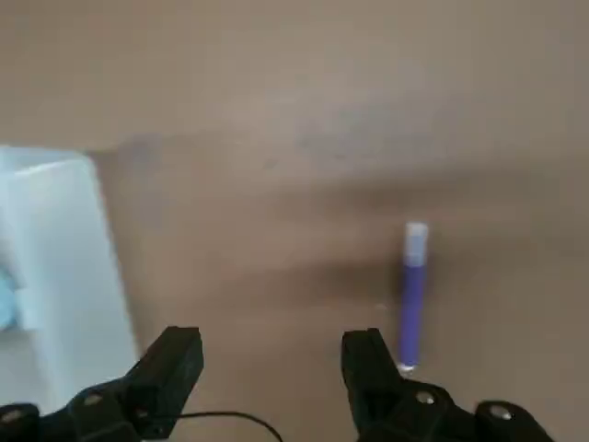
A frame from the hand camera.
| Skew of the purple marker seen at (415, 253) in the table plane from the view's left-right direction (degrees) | 89 degrees |
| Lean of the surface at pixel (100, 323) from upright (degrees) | 90 degrees |
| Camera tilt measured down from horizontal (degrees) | 75 degrees |
